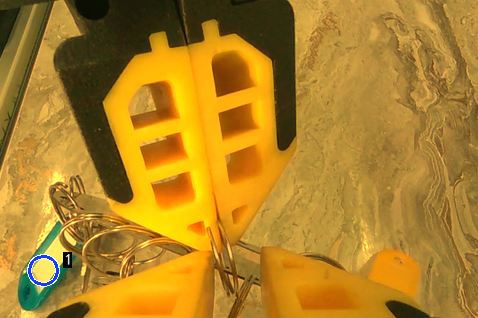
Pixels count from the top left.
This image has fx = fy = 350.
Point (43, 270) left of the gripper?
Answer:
Yes.
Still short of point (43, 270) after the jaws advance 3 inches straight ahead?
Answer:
No.
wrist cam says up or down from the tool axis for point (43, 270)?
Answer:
Down.
